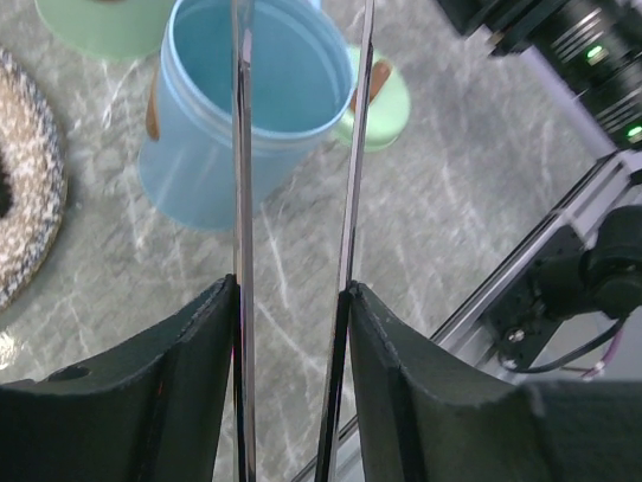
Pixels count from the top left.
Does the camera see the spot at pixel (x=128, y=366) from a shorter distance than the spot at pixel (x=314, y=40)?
yes

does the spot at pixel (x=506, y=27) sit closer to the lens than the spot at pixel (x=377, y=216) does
yes

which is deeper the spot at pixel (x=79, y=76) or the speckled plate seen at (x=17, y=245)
the spot at pixel (x=79, y=76)

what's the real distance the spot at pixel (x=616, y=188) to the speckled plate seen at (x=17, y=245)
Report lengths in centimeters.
about 69.7cm

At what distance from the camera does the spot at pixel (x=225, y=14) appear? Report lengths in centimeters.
about 27.9cm

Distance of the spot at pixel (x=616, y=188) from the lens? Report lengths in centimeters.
about 63.7cm

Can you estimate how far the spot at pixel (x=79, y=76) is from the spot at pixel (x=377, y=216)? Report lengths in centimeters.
about 28.1cm

